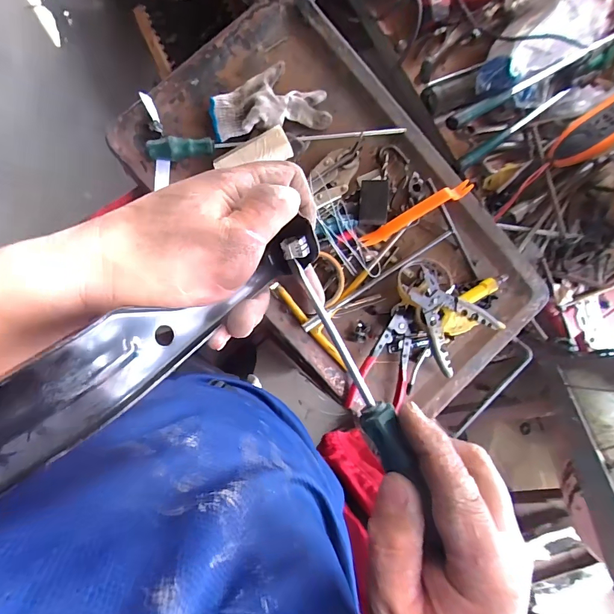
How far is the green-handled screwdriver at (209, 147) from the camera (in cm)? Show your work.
Edge pixels: (146, 142), (403, 132)
Physical size across the view ~ 39.5 cm
Apparent size = sqrt((403 - 146)**2 + (142 - 132)**2) = 257 px
Focal length ~ 370 px
Depth = focal length * physical size / apparent size = 370 * 39.5 / 257 = 56.9 cm
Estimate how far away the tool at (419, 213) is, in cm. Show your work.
Edge pixels: (361, 244), (471, 182)
Physical size across the view ~ 20.3 cm
Apparent size = sqrt((471 - 361)**2 + (244 - 182)**2) = 126 px
Depth = focal length * physical size / apparent size = 370 * 20.3 / 126 = 59.6 cm
